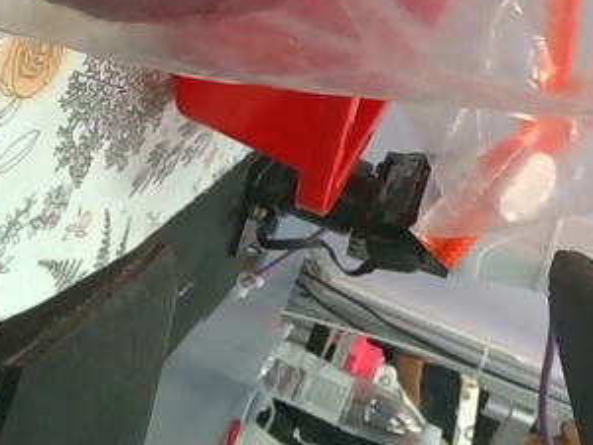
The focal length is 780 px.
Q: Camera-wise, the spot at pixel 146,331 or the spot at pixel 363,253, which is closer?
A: spot at pixel 146,331
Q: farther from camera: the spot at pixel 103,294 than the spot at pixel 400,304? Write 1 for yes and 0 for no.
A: 0
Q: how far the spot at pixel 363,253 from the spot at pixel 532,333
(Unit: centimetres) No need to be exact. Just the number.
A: 40
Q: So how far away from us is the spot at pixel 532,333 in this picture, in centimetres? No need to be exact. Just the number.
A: 89
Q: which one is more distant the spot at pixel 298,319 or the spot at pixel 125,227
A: spot at pixel 298,319
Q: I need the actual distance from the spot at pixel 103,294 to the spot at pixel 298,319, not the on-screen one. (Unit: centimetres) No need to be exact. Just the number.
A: 91
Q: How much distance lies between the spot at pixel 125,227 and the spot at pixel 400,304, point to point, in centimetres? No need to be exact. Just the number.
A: 63
